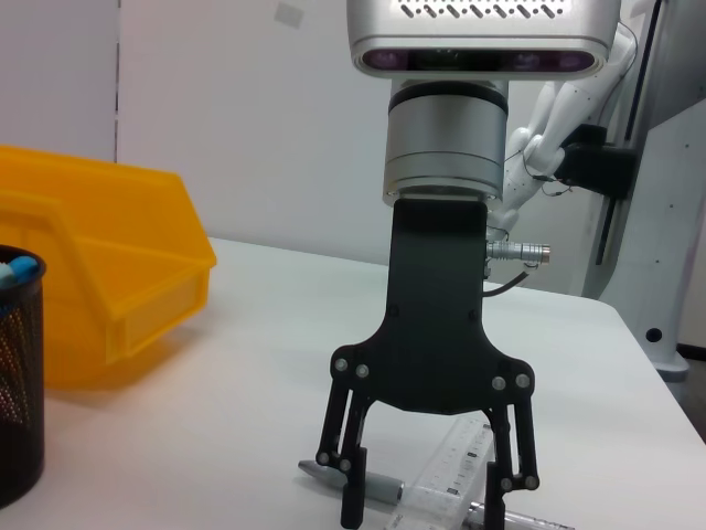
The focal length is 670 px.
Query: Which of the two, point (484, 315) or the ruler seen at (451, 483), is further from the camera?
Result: point (484, 315)
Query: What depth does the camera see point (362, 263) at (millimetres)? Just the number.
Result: 781
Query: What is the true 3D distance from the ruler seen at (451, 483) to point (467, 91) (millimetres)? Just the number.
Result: 202
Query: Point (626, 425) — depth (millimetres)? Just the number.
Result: 464
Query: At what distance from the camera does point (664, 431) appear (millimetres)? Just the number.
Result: 462
